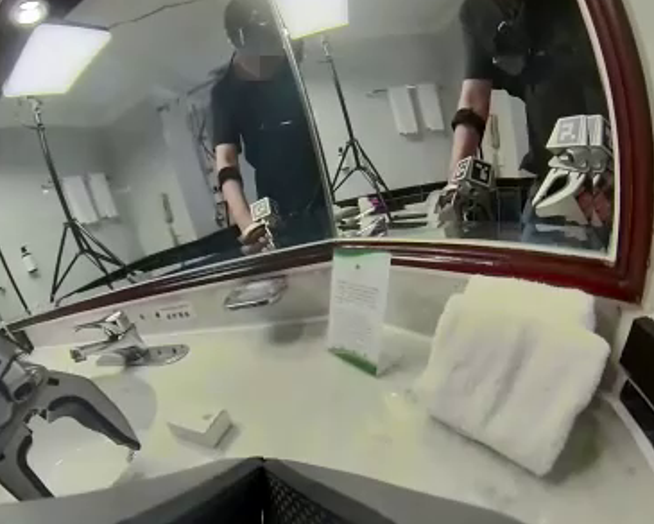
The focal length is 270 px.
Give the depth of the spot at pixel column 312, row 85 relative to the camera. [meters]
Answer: Estimated at 1.927 meters.
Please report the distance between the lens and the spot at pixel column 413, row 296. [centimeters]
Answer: The spot at pixel column 413, row 296 sits about 36.3 centimeters away.
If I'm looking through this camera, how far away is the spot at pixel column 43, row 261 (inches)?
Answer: It's roughly 43.0 inches from the lens.
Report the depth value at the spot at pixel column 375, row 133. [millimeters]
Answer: It's roughly 2091 millimeters from the lens.
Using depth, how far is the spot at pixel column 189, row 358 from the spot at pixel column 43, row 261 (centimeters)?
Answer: Roughly 159.0 centimeters.
